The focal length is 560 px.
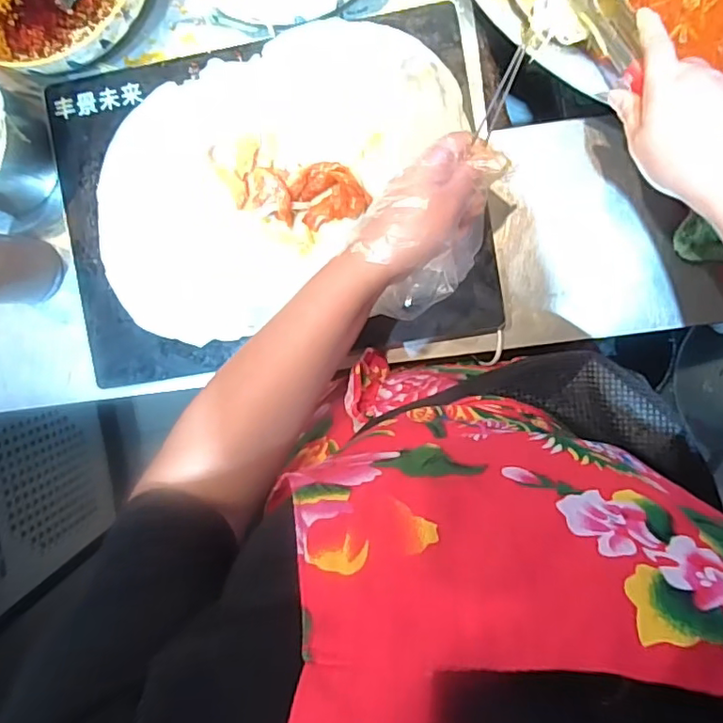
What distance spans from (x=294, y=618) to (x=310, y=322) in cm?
20.8

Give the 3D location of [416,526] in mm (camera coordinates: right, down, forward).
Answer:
(22, 64, 231)

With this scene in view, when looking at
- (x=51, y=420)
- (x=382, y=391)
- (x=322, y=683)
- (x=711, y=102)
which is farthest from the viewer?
(x=51, y=420)

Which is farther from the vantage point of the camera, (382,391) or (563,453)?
(382,391)

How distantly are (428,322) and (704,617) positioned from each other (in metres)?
0.355

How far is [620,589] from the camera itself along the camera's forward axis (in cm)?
19.3

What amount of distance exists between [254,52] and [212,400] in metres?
0.339

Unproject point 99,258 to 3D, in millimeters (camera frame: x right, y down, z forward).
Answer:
(-254, -102, 539)

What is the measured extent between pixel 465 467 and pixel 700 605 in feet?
0.334

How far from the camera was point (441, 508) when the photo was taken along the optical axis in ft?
0.786

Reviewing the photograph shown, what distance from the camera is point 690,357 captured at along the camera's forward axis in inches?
39.61

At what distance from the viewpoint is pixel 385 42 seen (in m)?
0.490

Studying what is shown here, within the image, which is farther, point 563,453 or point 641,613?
point 563,453

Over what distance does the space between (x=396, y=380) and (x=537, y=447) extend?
21.3 cm

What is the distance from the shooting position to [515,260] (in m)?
0.528

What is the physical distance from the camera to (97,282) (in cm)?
54.1

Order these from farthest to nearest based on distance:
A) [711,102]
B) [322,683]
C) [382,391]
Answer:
[382,391]
[711,102]
[322,683]

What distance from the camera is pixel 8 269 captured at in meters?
0.532

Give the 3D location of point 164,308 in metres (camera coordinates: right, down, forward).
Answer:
(-0.189, -0.052, 0.537)

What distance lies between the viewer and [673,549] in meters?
0.209

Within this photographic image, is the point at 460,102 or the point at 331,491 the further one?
the point at 460,102

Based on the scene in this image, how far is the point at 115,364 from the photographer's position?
552 mm

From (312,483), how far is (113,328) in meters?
0.374
